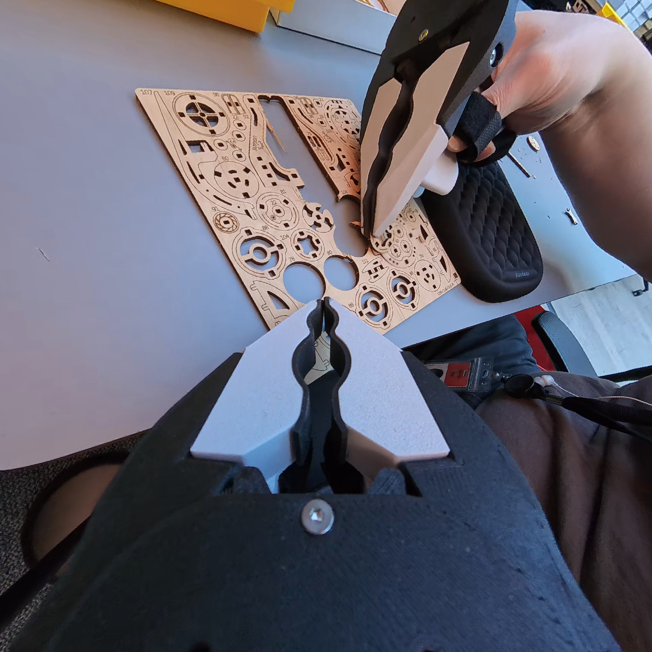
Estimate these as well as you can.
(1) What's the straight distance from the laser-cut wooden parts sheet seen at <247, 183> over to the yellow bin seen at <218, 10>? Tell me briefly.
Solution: Roughly 13.1 centimetres in a straight line.
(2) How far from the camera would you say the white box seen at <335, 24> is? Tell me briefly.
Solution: That's 23.8 centimetres.
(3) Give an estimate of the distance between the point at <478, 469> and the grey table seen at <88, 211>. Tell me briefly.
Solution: Close to 17.2 centimetres.
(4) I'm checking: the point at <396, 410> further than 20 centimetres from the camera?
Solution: No.
